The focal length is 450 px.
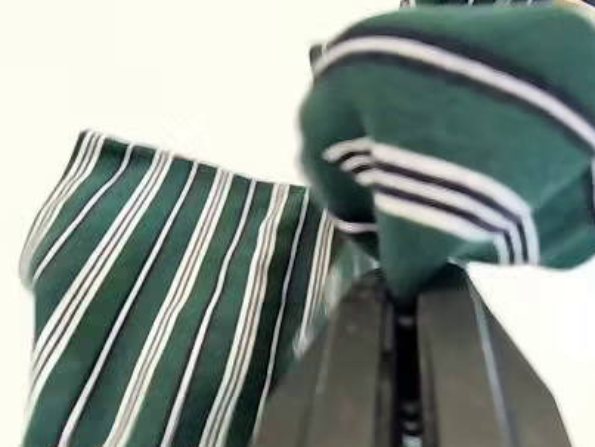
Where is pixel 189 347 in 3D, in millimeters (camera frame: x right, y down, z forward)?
(-53, 62, 229)

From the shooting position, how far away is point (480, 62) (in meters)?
0.066

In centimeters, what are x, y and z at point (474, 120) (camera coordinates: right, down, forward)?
(2.7, -1.6, 6.6)

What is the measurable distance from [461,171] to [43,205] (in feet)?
0.885

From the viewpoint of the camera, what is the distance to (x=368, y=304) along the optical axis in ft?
0.231

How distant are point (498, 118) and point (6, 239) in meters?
0.263

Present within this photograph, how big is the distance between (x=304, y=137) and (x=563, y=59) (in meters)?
0.045

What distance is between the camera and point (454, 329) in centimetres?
6.1

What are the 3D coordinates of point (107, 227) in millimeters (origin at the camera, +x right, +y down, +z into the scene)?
(-106, 3, 274)

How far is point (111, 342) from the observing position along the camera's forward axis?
0.224 m

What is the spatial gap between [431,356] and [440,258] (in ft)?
0.058

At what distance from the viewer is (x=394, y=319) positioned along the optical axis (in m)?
0.069

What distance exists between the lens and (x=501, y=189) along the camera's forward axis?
0.067 m

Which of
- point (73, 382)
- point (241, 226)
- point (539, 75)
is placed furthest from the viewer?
point (241, 226)

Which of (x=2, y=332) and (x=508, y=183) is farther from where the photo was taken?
(x=2, y=332)

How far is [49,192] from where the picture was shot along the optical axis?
288mm

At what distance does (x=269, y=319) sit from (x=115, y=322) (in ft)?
0.243

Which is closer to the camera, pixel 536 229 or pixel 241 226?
pixel 536 229

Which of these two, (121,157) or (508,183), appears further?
(121,157)

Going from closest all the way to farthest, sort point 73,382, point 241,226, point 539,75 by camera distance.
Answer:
point 539,75 → point 73,382 → point 241,226

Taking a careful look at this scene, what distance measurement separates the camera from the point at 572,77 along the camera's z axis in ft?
0.209

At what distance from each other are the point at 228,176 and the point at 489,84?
0.281 m

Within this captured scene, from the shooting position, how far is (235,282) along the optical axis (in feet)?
0.863
